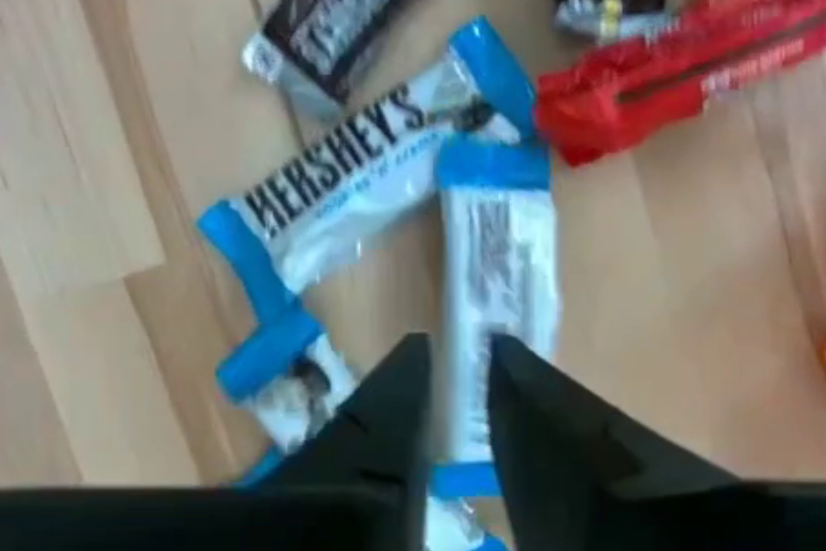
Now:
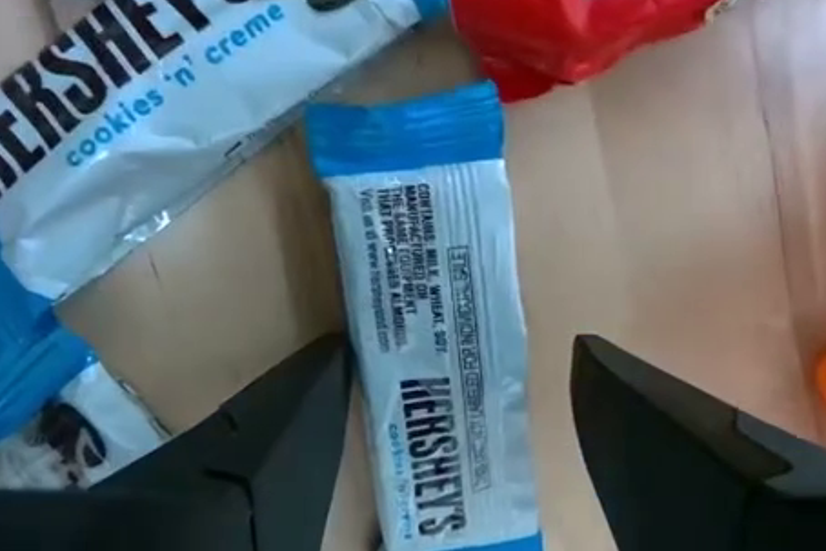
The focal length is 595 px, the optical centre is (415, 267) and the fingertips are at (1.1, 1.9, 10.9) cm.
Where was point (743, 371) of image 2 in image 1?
[763, 356]
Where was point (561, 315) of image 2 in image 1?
[621, 311]
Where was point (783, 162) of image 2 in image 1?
[785, 199]
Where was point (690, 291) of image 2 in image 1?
[720, 294]
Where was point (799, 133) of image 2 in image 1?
[797, 177]
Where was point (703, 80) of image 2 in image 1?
[717, 142]
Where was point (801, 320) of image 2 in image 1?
[811, 317]
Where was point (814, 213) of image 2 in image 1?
[814, 236]
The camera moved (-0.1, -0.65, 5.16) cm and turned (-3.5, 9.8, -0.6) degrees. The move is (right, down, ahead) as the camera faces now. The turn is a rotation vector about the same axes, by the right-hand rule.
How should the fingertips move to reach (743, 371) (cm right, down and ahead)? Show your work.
In image 1: (763, 356)
Lens distortion: small
Corrected for the turn = (763, 356) rotated by (3.5, -9.8, 0.6) degrees = (635, 316)
Disparity in x = 635 - 743 = -108 px
Pixels from centre = 635 - 415 = 220 px
Depth = (focal length * move right - pixels from centre * move ahead) / disparity = (595 * (-0.1) - 220 * 5.16) / (-108) = (-59.5 - 1135.2) / (-108) = -1194.7 / (-108) = 11.1 cm
Right of the camera = (x - centre x) * depth / focal length = (743 - 415) * 11.1 / 595 = 6.1 cm
Down from the camera = (y - centre y) * depth / focal length = (371 - 267) * 11.1 / 595 = 1.9 cm
From the fingertips = (right, down, depth) - fingertips = (6.1, 1.9, 11.1) - (1.1, 1.9, 10.9) = (5.0, 0.0, 0.2) cm
If I closed now, would that point be between the fingertips? no
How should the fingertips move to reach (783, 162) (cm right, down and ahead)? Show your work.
In image 1: (785, 199)
Lens distortion: small
Corrected for the turn = (785, 199) rotated by (3.5, -9.8, 0.6) degrees = (659, 172)
Disparity in x = 659 - 783 = -124 px
Pixels from centre = 659 - 415 = 244 px
Depth = (focal length * move right - pixels from centre * move ahead) / disparity = (595 * (-0.1) - 244 * 5.16) / (-124) = (-59.5 - 1259.04) / (-124) = -1318.54 / (-124) = 10.6 cm
Right of the camera = (x - centre x) * depth / focal length = (783 - 415) * 10.6 / 595 = 6.6 cm
Down from the camera = (y - centre y) * depth / focal length = (162 - 267) * 10.6 / 595 = -1.9 cm
From the fingertips = (right, down, depth) - fingertips = (6.6, -1.9, 10.6) - (1.1, 1.9, 10.9) = (5.5, -3.8, -0.3) cm
If I closed now, would that point be between the fingertips? no
